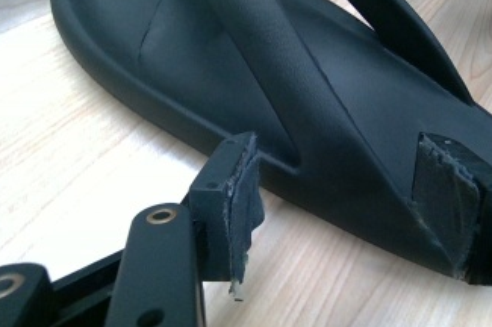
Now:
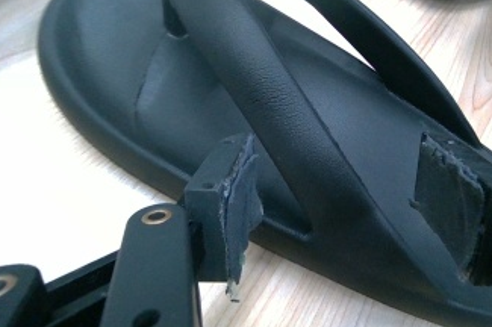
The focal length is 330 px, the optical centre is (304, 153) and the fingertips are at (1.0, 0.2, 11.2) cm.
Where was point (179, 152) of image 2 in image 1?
[180, 90]
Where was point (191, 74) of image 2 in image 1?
[196, 24]
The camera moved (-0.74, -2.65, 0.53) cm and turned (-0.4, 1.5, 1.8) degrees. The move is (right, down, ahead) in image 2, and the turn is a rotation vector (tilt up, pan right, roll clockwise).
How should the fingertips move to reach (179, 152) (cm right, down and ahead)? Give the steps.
Match in image 1: (180, 90)
Lens distortion: small
With the camera's turn undone = (180, 90) rotated by (0.4, -1.5, -1.8) degrees = (168, 91)
Parallax in y = 91 − 152 = -61 px
Pixels from centre = 91 − 153 = -62 px
Depth = (focal length × move down − pixels from centre × move ahead) / parallax = (330 × (-2.65) − (-62) × 0.53) / (-61) = (-874.5 − (-32.86)) / (-61) = -841.64 / (-61) = 13.8 cm
Right of the camera = (x − centre x) × depth / focal length = (179 − 304) × 13.8 / 330 = -5.2 cm
Down from the camera = (y − centre y) × depth / focal length = (152 − 153) × 13.8 / 330 = 0.0 cm
From the fingertips = (right, down, depth) − fingertips = (-5.2, 0.0, 13.8) − (1.0, 0.2, 11.2) = (-6.2, -0.2, 2.6) cm
Between the fingers? no
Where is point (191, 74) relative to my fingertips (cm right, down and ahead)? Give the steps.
Match in image 1: (196, 24)
Lens distortion: small
With the camera's turn undone = (196, 24) rotated by (0.4, -1.5, -1.8) degrees = (182, 24)
Parallax in y = 24 − 74 = -50 px
Pixels from centre = 24 − 153 = -129 px
Depth = (focal length × move down − pixels from centre × move ahead) / parallax = (330 × (-2.65) − (-129) × 0.53) / (-50) = (-874.5 − (-68.37)) / (-50) = -806.13 / (-50) = 16.1 cm
Right of the camera = (x − centre x) × depth / focal length = (191 − 304) × 16.1 / 330 = -5.5 cm
Down from the camera = (y − centre y) × depth / focal length = (74 − 153) × 16.1 / 330 = -3.9 cm
From the fingertips = (right, down, depth) − fingertips = (-5.5, -3.9, 16.1) − (1.0, 0.2, 11.2) = (-6.5, -4.1, 4.9) cm
Between the fingers? no
